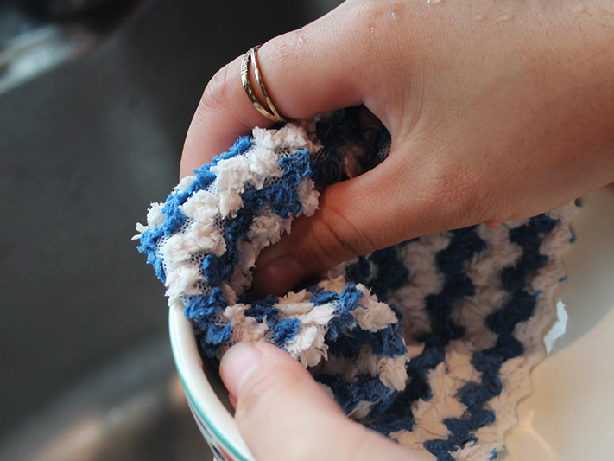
Give me the range from the camera to the gold ring located at <250, 90>. Measure in centimetres. Answer in a sentence.
The gold ring located at <250, 90> sits about 24 centimeters away.
How far does the spot at <344, 66> lie from the point of view of this shot in centimetres? Tell me briefly.
Roughly 23 centimeters.
How far away from the viewer does the spot at <420, 46> sit in centimetres? Answer in a sentence.
It's 23 centimeters away.
The spot at <270, 216> — depth in centimetres? Tell me briefly.
Maybe 23 centimeters.
Report the depth value at the spot at <433, 180>. Measure in centimetres. Tell me briefly.
Estimated at 24 centimeters.
What distance separates the gold ring located at <250, 90> from the spot at <433, 180> in centimetres? Tell me briefly.
Roughly 5 centimeters in a straight line.
